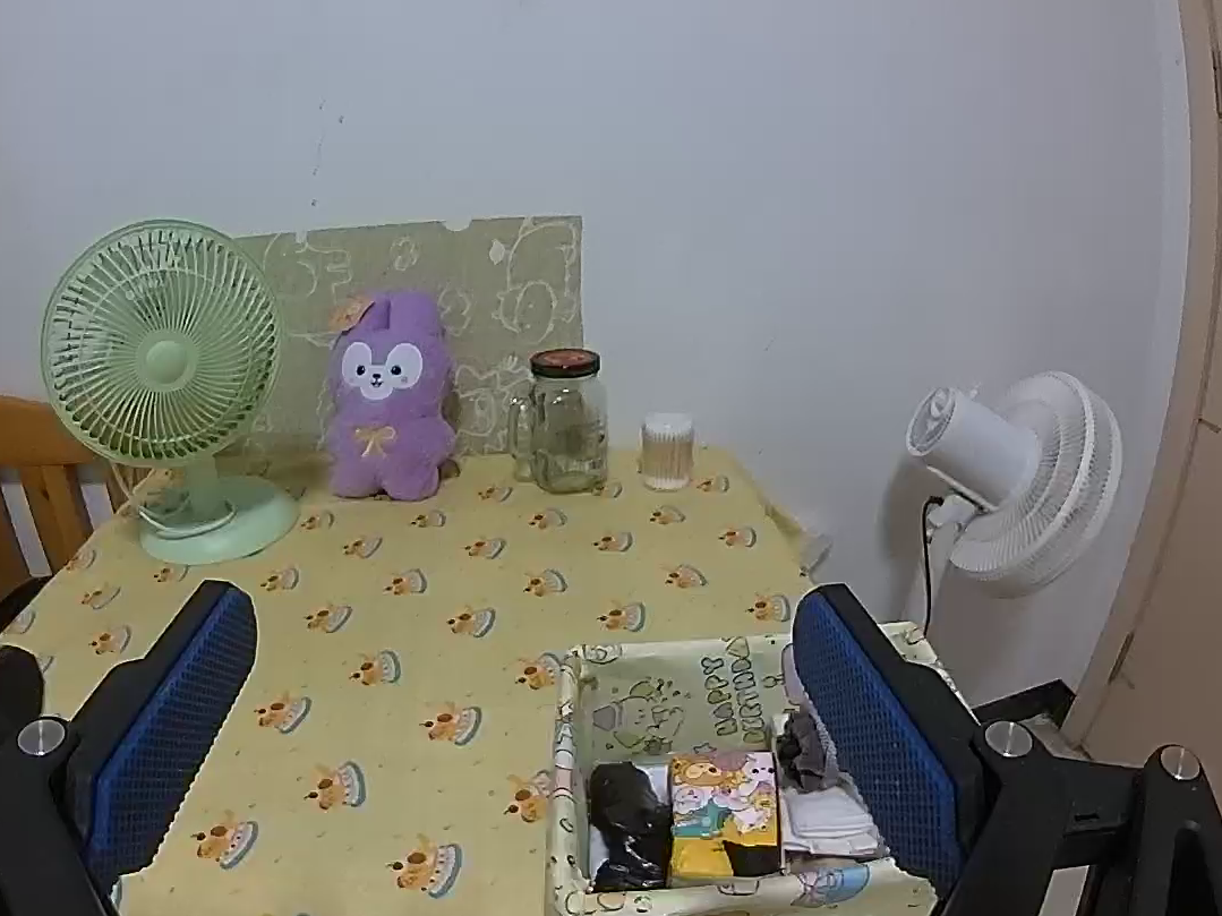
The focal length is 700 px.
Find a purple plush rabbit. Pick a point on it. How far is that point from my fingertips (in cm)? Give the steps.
Where the fingertips would meet: at (528, 590), depth ≈ 12.9 cm
Purple plush rabbit: at (392, 417), depth ≈ 72.4 cm
Forward = object depth - fingertip depth = 72.4 - 12.9 = 59.5 cm
Right of the fingertips ≈ -13.8 cm
Down from the fingertips ≈ -1.6 cm
Straight-line distance = √(forward² + right² + down²) = √(59.5² + (-13.8)² + (-1.6)²) = 61.1 cm
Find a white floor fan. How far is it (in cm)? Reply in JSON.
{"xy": [1014, 479], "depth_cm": 67.4}
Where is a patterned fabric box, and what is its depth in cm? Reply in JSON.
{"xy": [731, 909], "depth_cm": 19.1}
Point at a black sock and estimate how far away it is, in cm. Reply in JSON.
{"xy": [625, 818], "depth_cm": 28.4}
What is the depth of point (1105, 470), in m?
0.574
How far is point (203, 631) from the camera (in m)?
0.093
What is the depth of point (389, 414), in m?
0.723
